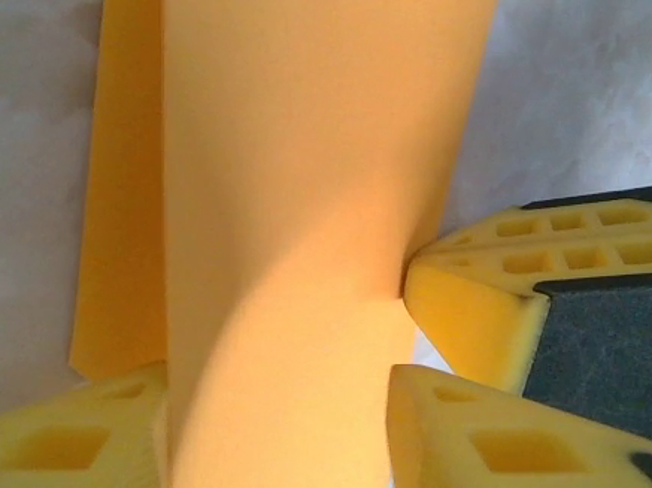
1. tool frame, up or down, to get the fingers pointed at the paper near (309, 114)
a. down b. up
b. up
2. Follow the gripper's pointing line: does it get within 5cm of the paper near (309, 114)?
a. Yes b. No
a. Yes
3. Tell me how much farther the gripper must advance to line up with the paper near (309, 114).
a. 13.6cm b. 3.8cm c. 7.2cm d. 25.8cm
b. 3.8cm
